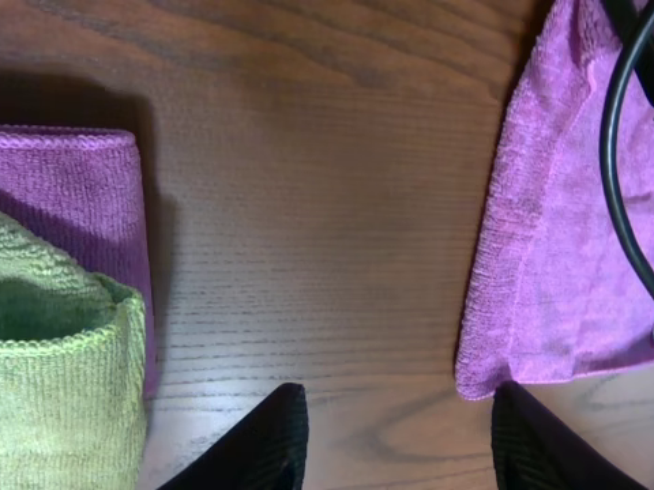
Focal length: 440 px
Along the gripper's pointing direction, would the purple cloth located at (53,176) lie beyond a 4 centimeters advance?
yes
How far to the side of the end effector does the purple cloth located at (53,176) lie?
left: 11.5 centimeters
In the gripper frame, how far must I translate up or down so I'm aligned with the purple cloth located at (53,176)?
up: 2.8 centimeters
